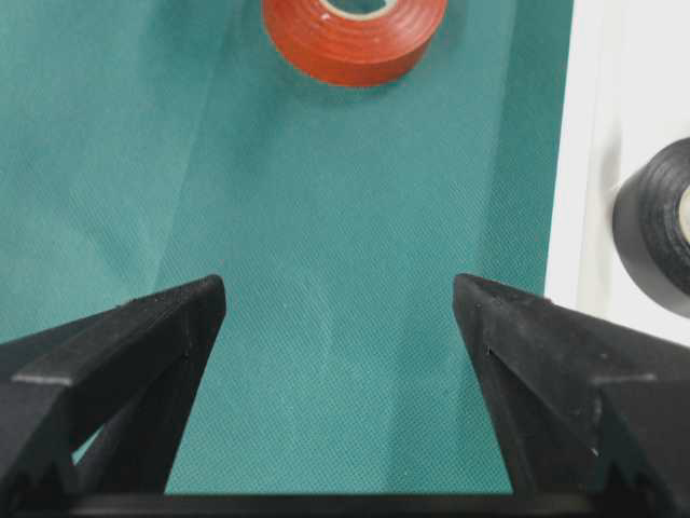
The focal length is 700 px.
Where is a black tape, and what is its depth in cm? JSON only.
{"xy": [652, 245], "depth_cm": 26.0}
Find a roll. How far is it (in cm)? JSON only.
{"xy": [341, 48], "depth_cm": 26.8}
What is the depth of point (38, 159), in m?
0.261
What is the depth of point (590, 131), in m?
0.243
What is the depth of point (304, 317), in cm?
25.7
